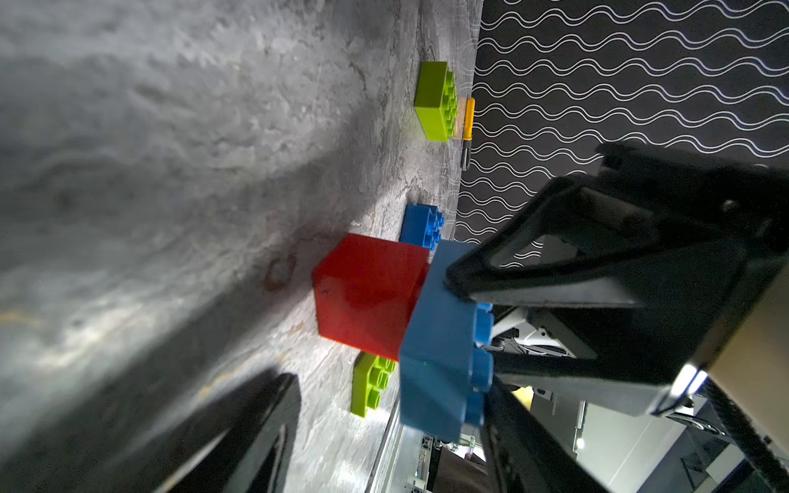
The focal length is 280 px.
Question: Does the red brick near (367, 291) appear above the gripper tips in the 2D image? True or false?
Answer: true

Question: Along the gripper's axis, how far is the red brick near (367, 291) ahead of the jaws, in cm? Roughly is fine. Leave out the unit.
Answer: 2

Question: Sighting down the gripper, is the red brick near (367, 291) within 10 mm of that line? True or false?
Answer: false

